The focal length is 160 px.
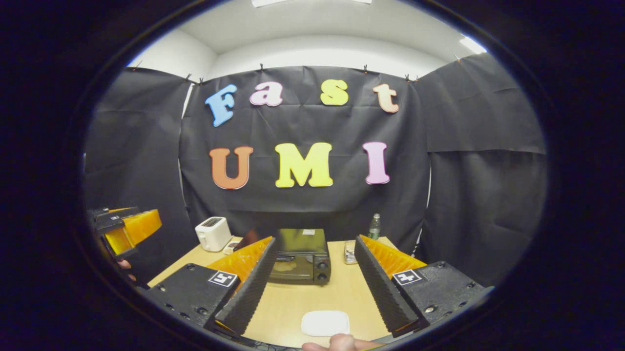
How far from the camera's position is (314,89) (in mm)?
898

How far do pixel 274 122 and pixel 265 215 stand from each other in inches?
26.44

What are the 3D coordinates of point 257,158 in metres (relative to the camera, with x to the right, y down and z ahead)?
(-0.345, -0.144, 0.904)

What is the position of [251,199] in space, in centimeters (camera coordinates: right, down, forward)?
(-39.1, 14.5, 91.9)

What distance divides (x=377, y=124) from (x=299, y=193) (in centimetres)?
74.4

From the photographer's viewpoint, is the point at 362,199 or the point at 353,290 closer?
the point at 353,290

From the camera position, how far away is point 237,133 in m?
0.884

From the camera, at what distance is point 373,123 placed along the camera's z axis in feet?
3.078

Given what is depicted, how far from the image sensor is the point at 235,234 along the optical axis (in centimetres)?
91.0

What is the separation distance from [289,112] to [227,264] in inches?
38.85

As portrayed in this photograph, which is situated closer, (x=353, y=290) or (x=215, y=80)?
(x=353, y=290)

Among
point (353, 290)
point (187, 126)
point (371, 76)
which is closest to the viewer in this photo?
point (353, 290)

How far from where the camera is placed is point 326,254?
45.8 centimetres

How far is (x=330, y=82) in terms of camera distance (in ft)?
2.955

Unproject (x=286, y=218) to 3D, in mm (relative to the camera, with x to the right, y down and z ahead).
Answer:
(-168, 282, 931)

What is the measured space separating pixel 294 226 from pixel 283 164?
0.446 meters

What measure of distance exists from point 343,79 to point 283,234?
118.5 centimetres

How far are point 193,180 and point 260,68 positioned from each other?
1.054 m

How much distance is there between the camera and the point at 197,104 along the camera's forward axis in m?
0.728

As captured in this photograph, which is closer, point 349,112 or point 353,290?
point 353,290

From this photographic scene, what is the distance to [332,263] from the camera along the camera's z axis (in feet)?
2.056

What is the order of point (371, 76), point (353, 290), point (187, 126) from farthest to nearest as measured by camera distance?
point (371, 76), point (187, 126), point (353, 290)

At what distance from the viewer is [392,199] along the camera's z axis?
3.137ft
